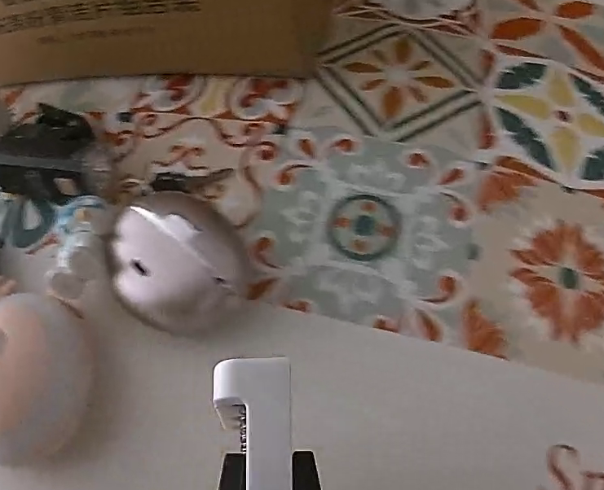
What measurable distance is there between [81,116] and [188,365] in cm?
14.8

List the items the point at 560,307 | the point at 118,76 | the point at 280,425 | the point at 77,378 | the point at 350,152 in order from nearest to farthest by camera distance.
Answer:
1. the point at 280,425
2. the point at 77,378
3. the point at 560,307
4. the point at 350,152
5. the point at 118,76

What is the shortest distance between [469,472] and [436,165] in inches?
5.32

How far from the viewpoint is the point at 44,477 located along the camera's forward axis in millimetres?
167

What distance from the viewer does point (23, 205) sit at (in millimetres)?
238

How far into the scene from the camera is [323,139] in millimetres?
239

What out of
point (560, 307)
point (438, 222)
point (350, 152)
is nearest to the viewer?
point (560, 307)

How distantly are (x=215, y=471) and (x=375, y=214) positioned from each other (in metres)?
0.124

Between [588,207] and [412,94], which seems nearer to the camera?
[588,207]

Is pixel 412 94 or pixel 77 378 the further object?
pixel 412 94

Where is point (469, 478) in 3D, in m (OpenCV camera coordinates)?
(0.062, 0.081, 0.159)

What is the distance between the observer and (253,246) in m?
0.212

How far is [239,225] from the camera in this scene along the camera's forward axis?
21.8 centimetres

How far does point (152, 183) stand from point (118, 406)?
107 mm

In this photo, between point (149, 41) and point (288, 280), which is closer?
point (288, 280)

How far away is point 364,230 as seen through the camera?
0.212 m

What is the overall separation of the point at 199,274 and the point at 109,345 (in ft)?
0.185

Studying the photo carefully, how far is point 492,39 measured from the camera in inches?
10.83

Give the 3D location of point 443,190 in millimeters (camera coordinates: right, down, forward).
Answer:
(63, -26, 220)

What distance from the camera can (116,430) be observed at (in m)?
0.176

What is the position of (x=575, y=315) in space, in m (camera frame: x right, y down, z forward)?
(0.115, 0.024, 0.187)

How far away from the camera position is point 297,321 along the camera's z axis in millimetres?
194

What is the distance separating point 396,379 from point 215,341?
71 millimetres
